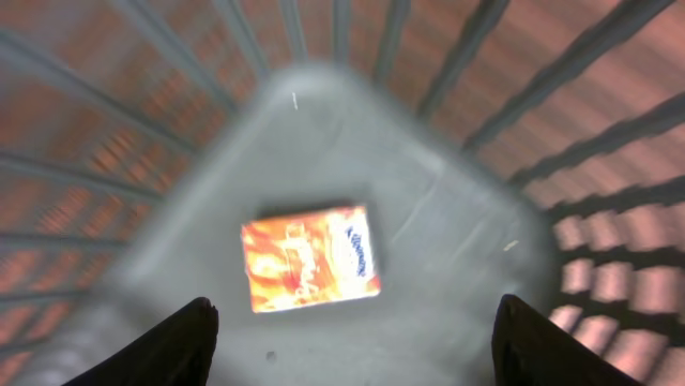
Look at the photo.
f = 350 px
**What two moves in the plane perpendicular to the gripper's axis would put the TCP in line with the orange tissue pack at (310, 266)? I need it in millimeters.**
19 left and 62 down

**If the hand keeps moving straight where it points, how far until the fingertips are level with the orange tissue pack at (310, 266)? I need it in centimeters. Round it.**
10

